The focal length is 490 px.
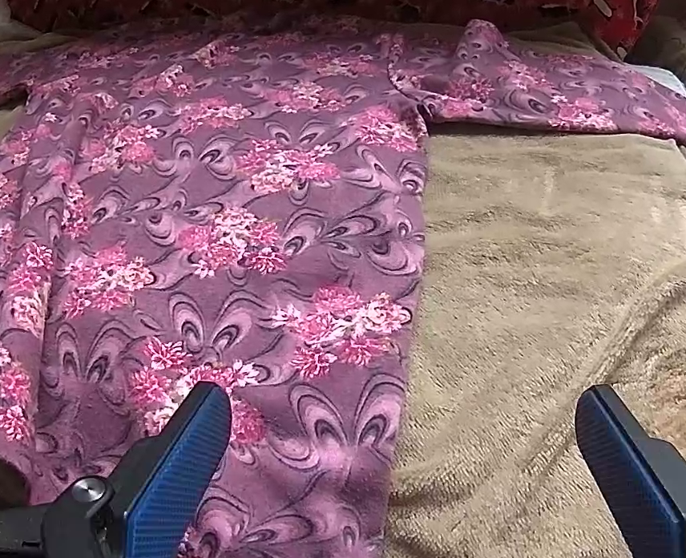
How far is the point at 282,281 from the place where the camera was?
0.885 feet

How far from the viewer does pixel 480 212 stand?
1.025 ft

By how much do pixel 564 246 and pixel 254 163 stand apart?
0.214m

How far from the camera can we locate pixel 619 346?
241 millimetres

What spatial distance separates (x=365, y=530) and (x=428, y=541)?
0.095 ft

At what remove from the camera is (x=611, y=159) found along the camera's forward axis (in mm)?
337

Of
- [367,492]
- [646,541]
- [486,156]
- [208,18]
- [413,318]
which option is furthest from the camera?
[208,18]

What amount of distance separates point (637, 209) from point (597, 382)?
0.149m

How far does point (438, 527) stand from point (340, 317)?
0.117 metres

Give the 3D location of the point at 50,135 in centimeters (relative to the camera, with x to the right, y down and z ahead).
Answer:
(-26.0, -12.0, 36.4)

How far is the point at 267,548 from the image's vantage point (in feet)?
0.620

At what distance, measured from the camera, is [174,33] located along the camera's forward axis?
0.511 m

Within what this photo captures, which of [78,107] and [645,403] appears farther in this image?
[78,107]

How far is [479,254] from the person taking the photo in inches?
11.47

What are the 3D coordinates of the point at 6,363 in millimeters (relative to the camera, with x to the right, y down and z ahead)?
(-173, 45, 206)

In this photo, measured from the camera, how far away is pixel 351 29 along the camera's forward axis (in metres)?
0.495

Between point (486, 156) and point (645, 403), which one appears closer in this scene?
point (645, 403)

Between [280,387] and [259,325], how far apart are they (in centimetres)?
3.8

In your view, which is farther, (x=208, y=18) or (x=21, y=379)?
(x=208, y=18)

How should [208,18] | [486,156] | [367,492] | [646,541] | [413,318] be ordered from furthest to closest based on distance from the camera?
[208,18] → [486,156] → [413,318] → [367,492] → [646,541]

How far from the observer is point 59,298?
255 mm

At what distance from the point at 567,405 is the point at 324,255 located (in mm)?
157

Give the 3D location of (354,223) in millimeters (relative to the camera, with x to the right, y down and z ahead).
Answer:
(7, -34, 297)
